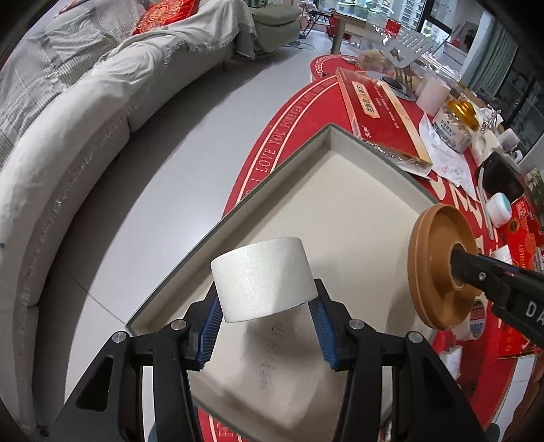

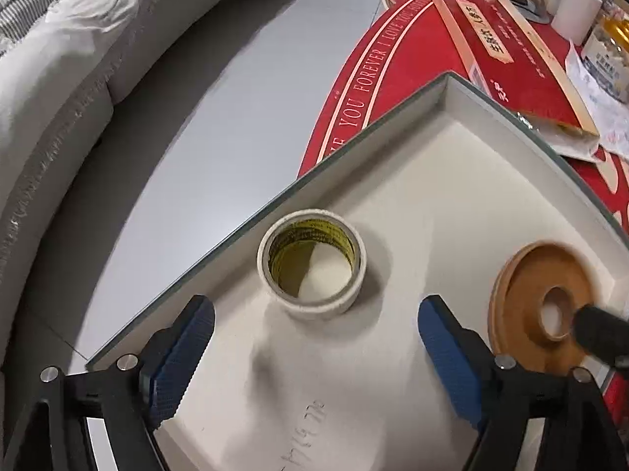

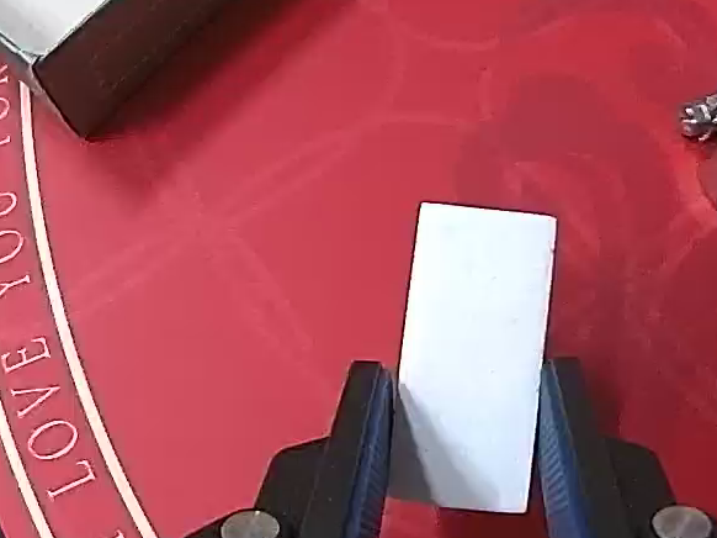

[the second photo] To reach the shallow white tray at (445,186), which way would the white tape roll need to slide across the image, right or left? right
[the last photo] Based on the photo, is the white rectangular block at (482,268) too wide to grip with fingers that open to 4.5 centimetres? No
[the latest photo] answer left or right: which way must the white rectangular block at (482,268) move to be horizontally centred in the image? left
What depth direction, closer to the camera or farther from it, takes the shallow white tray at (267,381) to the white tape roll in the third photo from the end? closer
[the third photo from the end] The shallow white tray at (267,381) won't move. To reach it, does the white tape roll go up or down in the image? down
